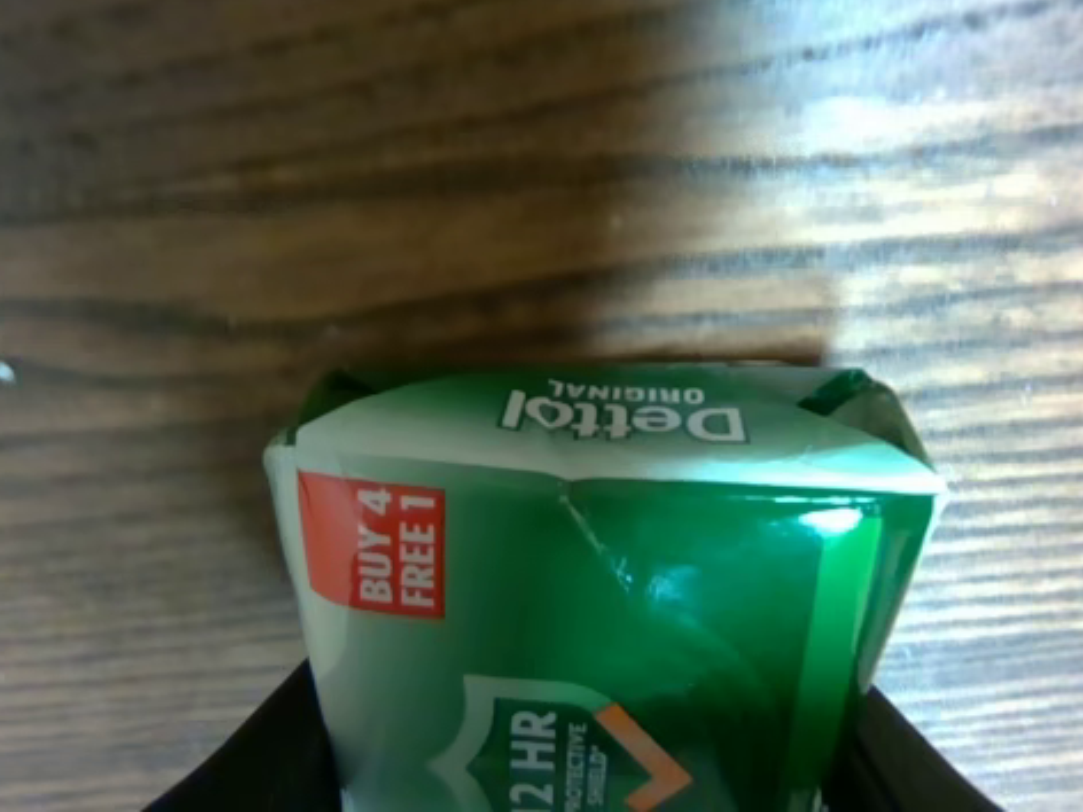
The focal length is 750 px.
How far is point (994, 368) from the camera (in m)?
0.081
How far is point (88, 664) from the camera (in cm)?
9.8
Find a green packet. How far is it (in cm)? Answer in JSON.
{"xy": [604, 547], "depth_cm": 5.7}
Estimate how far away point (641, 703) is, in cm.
6.3
